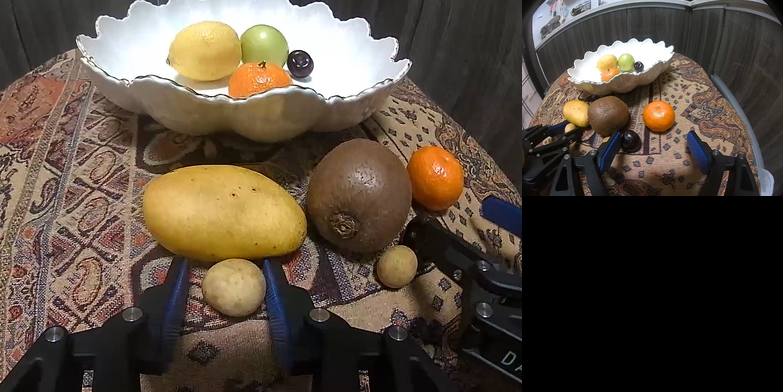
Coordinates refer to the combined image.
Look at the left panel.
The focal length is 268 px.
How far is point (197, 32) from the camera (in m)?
0.183
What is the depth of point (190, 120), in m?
0.135
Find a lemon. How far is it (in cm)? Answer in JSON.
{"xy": [205, 51], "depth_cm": 18.6}
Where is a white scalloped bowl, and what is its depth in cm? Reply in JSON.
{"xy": [185, 111], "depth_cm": 12.6}
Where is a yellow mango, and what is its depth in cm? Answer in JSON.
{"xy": [224, 213], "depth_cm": 11.0}
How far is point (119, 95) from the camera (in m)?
0.145
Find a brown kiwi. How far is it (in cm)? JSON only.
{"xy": [359, 196], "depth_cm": 10.4}
